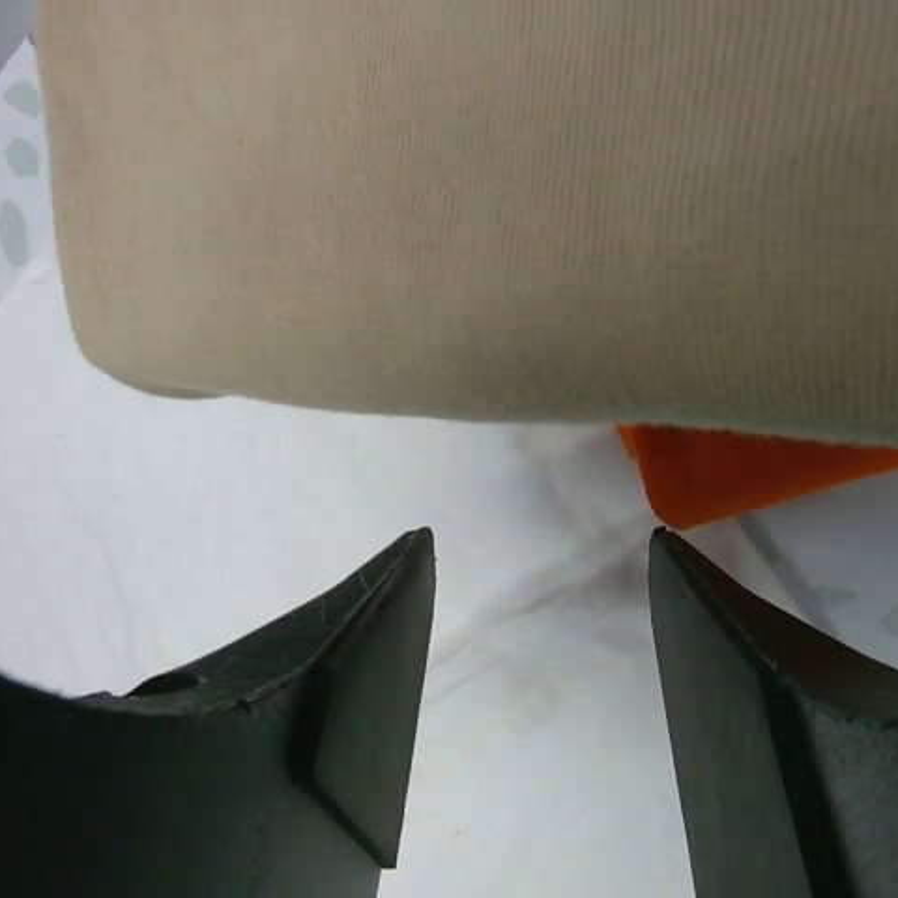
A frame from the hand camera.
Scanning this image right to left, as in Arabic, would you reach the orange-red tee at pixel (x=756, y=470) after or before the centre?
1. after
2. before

2. before

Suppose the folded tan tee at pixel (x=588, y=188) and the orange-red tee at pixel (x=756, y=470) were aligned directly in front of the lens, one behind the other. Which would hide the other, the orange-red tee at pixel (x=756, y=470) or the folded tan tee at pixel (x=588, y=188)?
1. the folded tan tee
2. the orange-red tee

1. the folded tan tee

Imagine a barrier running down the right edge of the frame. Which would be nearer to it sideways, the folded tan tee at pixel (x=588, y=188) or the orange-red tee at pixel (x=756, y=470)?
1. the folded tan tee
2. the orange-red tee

2. the orange-red tee

